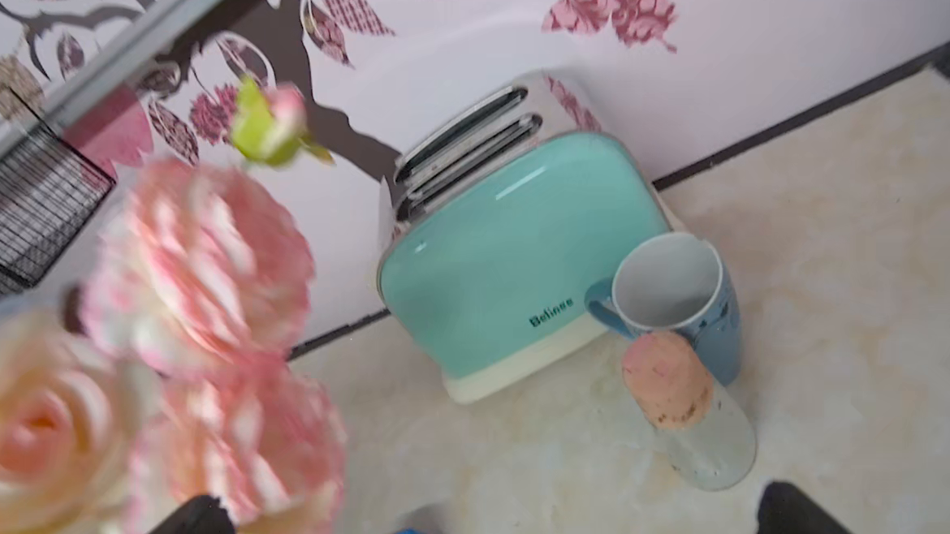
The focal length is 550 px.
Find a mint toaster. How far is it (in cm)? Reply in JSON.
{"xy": [520, 196], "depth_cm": 43.9}
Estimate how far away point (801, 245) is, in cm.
47.7
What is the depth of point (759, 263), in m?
0.49
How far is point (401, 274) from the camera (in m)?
0.47
